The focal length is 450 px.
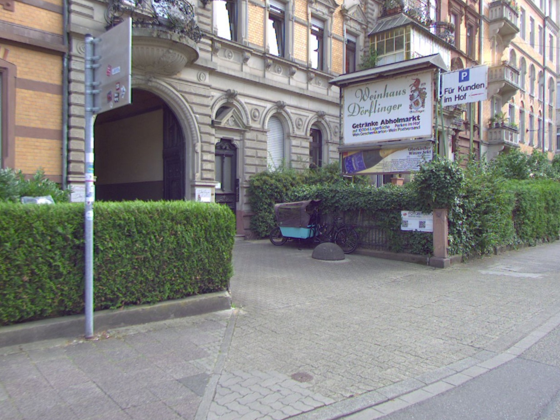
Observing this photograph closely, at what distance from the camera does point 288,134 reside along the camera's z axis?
15.6 meters

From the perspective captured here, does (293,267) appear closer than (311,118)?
Yes

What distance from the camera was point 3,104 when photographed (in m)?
8.99

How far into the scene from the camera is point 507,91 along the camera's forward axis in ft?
102

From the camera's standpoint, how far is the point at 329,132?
17.2 meters

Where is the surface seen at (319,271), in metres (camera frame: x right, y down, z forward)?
(0.77, 1.17, 9.02)

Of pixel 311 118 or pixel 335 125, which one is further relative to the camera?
pixel 335 125

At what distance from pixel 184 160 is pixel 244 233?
112 inches

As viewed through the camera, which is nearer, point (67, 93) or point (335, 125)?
point (67, 93)

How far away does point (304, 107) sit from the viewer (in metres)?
16.0

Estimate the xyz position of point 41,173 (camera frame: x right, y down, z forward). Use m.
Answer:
(-5.10, -0.75, 9.38)

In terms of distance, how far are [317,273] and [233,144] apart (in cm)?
625

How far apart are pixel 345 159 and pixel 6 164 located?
317 inches

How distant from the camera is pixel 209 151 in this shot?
42.1 ft

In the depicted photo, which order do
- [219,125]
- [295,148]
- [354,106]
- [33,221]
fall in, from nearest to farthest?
[33,221] → [354,106] → [219,125] → [295,148]

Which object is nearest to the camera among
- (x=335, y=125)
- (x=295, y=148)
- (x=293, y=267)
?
(x=293, y=267)

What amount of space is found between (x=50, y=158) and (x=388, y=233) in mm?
8011

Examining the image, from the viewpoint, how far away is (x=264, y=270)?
892 centimetres

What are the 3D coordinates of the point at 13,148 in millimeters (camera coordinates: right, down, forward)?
(-5543, -1233, 9093)

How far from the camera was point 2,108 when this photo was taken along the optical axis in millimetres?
8989

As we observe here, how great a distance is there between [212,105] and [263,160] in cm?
249

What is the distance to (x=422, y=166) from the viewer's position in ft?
34.7

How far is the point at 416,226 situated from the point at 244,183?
5.47 meters
